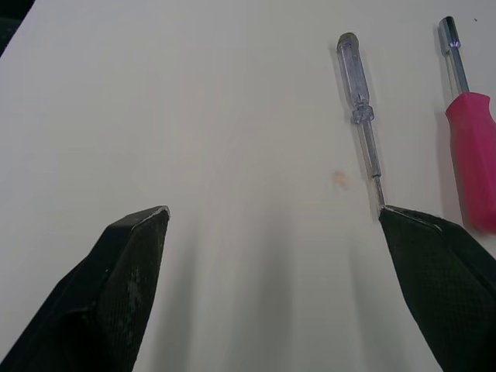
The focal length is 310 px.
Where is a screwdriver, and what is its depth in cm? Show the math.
Location: (350, 61)
Endpoints: (354, 122), (373, 118)
Size in pixels = √((373 − 354)² + (122 − 118)²) = 19 px
Actual size ≈ 1.1 cm
Depth = focal length × actual size ÷ size in pixels = 310 × 1.1 ÷ 19 = 17.9 cm
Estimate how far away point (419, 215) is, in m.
0.083
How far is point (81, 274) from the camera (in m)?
0.061
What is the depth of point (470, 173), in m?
0.158
